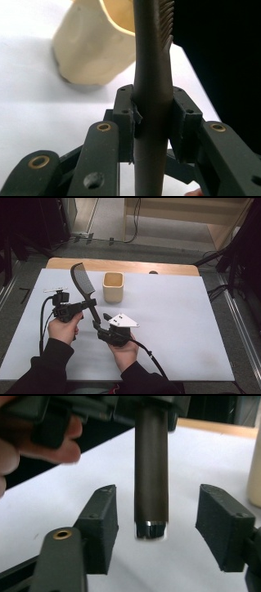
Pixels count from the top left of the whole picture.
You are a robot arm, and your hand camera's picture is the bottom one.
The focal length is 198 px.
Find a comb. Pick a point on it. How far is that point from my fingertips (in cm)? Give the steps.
Where the fingertips would meet: at (159, 516), depth: about 11.2 cm
Comb: at (151, 481), depth: about 10.6 cm
Forward = object depth - fingertip depth = 10.6 - 11.2 = -0.6 cm
Right of the fingertips: about -0.5 cm
Down from the fingertips: about -1.9 cm
Distance = sqrt(forward^2 + right^2 + down^2) = sqrt((-0.6)^2 + (-0.5)^2 + (-1.9)^2) = 2.1 cm
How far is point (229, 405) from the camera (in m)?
1.502
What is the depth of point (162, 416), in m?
0.110
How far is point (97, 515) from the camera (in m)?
0.078
